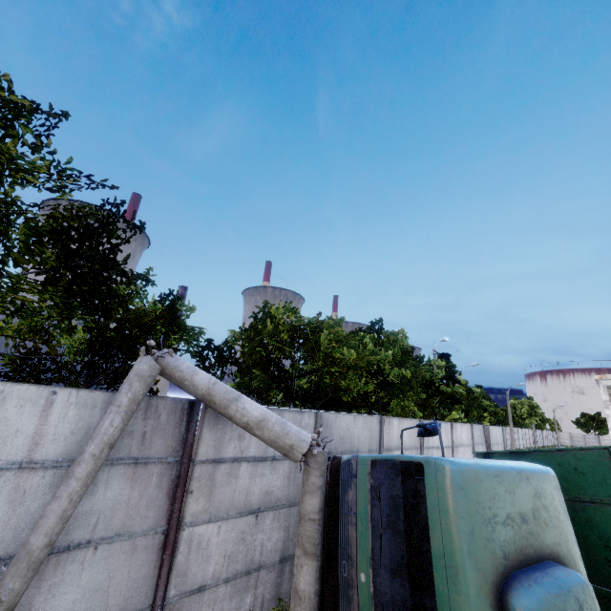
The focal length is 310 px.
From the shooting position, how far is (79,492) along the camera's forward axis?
3.71m

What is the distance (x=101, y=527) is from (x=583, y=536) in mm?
6497

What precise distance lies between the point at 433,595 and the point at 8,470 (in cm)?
583

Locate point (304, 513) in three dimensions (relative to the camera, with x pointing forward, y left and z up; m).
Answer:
(4.86, 0.02, -3.31)

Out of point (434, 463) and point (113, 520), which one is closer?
point (434, 463)

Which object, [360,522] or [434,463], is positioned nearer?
[434,463]

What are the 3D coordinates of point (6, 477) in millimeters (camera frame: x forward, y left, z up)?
(3551, 3479, -2003)

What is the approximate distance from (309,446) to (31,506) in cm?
368

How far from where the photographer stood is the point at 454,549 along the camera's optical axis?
3309mm

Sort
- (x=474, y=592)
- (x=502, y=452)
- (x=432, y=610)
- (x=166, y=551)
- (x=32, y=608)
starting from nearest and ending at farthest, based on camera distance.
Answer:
1. (x=474, y=592)
2. (x=32, y=608)
3. (x=432, y=610)
4. (x=166, y=551)
5. (x=502, y=452)

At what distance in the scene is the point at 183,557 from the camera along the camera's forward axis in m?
4.67

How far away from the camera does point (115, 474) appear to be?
4.30 m

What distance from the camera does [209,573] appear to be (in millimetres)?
4922

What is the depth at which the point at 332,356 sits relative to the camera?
11023mm

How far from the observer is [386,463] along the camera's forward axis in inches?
177

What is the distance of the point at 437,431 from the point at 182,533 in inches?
163

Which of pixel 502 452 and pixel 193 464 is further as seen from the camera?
pixel 502 452

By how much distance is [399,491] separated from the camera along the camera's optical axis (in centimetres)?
449

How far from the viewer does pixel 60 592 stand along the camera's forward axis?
3721 millimetres

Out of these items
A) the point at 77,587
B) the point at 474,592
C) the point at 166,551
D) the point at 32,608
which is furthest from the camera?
the point at 166,551

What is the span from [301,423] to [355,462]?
2.09m

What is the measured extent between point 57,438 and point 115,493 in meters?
1.10

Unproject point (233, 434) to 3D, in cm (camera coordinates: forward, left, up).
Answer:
(546, 129, -231)
